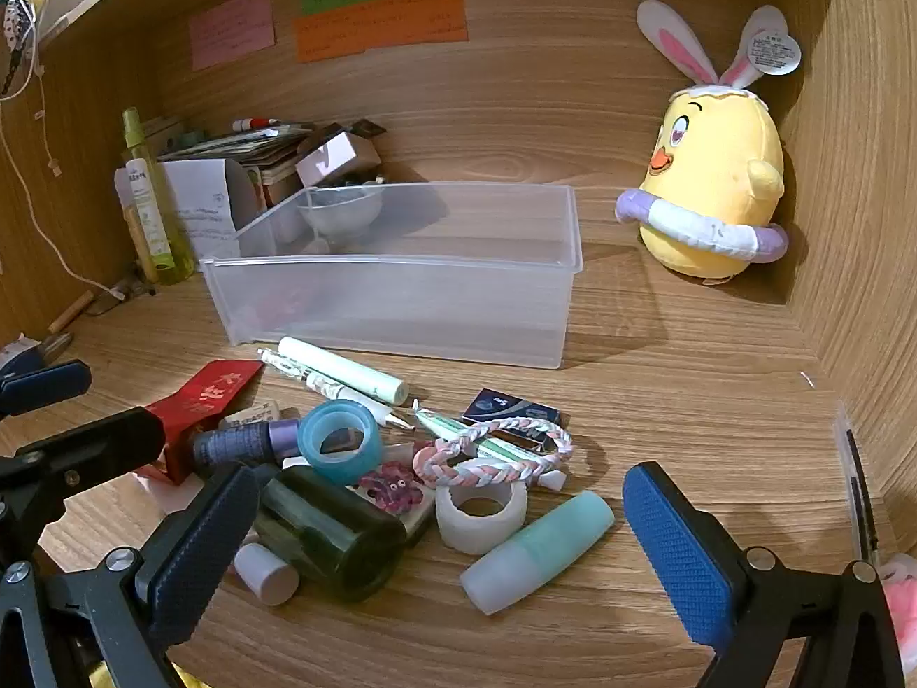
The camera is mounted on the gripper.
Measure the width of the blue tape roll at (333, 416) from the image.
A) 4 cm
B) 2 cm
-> A
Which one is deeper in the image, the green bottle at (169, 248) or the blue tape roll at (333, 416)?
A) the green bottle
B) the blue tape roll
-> A
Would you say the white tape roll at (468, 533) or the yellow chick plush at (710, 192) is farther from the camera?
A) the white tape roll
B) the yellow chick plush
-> B
